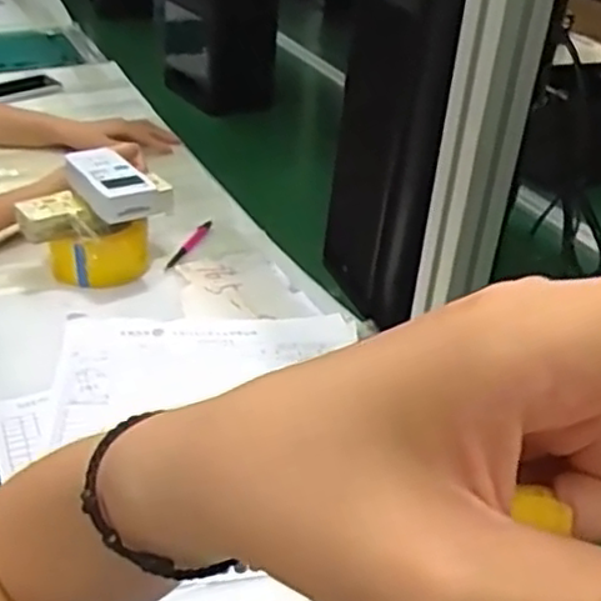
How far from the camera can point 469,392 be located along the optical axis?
0.135 meters

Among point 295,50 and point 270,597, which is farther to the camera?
point 295,50

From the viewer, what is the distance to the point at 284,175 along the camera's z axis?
1403mm

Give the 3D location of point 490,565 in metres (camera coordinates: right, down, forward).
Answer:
(0.033, 0.046, 0.136)

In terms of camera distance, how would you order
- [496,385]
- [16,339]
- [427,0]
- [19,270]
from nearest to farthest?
[496,385] < [427,0] < [16,339] < [19,270]

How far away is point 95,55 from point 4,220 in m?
0.957

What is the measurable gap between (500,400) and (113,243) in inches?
31.01

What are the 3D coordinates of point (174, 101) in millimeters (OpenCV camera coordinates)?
(-241, -378, 1541)

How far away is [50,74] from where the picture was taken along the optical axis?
1.541 metres

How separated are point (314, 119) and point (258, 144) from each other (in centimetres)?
11.2

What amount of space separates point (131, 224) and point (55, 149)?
0.436 meters

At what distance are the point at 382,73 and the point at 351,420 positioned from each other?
0.764 meters

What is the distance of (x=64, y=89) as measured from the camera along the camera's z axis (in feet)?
4.789

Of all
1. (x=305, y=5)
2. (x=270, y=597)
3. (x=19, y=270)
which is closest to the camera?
(x=270, y=597)

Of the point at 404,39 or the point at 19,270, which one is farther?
the point at 19,270

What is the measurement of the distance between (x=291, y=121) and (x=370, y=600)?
138.8 cm

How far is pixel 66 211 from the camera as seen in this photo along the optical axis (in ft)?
2.861

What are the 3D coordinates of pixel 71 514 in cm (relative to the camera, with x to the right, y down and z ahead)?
(-8.6, 8.0, 29.5)

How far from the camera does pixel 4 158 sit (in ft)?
3.991

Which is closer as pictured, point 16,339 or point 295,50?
point 16,339

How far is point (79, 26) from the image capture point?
6.162 ft

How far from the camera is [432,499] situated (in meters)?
0.141

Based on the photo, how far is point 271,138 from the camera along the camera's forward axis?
1.476m
